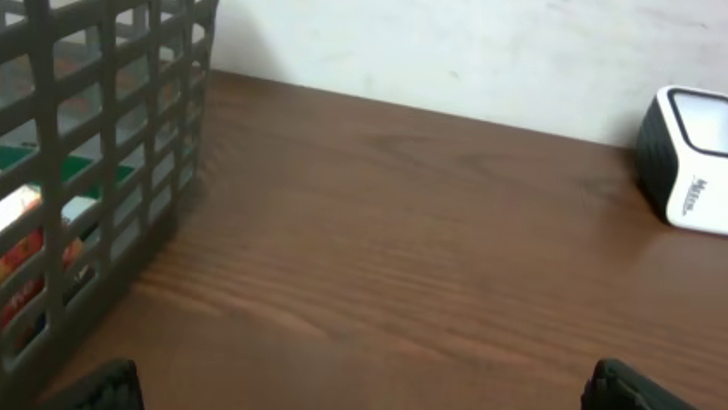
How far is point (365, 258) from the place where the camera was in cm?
38.9

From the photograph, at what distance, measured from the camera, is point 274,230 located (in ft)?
1.312

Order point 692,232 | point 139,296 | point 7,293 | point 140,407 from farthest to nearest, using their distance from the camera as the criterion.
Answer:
point 692,232
point 139,296
point 7,293
point 140,407

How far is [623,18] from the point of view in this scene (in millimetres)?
540

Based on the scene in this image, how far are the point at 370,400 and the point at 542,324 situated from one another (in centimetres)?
13.1

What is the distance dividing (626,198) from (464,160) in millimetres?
151

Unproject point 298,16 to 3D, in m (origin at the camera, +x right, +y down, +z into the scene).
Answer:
(-0.069, -0.197, 0.582)

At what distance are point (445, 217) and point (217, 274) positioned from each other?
185 mm

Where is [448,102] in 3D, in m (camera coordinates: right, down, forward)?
(0.092, -0.111, 0.609)

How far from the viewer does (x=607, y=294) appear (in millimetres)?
395

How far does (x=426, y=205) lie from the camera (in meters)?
0.457

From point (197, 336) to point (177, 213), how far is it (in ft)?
0.342

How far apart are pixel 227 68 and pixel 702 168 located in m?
0.477

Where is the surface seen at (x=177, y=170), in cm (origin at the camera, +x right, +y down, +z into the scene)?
(-11.9, -2.2, 35.6)

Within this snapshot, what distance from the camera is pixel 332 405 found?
289 millimetres

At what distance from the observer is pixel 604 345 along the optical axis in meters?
0.354

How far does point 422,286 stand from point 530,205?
6.18 inches

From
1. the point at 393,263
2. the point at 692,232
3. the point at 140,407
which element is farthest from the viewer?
the point at 692,232

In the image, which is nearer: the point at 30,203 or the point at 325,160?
the point at 30,203

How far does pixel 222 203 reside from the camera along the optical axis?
1.372ft

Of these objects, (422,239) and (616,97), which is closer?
(422,239)

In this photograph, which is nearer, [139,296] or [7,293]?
[7,293]

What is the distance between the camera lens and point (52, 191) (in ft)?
0.703
